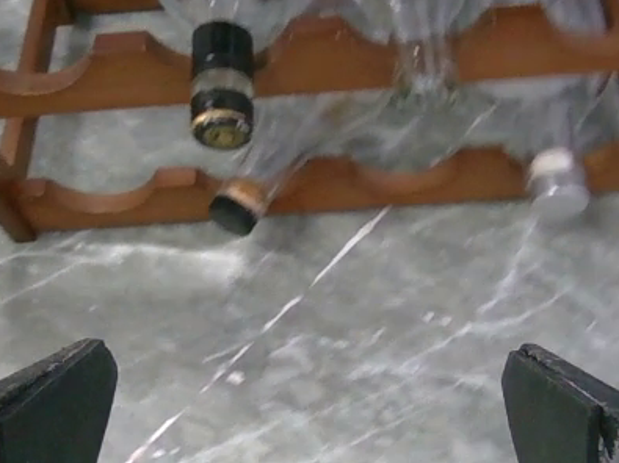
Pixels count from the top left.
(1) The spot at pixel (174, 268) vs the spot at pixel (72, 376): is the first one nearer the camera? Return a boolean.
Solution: False
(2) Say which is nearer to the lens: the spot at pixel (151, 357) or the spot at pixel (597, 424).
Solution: spot at pixel (597, 424)
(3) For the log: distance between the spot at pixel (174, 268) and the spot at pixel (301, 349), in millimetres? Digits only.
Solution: 101
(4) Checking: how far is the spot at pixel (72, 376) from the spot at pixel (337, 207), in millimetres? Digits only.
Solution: 329
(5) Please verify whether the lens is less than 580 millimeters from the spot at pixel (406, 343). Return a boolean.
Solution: True
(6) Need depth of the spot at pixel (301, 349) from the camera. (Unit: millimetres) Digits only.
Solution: 405
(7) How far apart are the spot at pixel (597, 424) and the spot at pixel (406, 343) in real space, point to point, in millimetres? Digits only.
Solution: 310
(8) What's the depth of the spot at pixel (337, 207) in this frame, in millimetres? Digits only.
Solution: 448
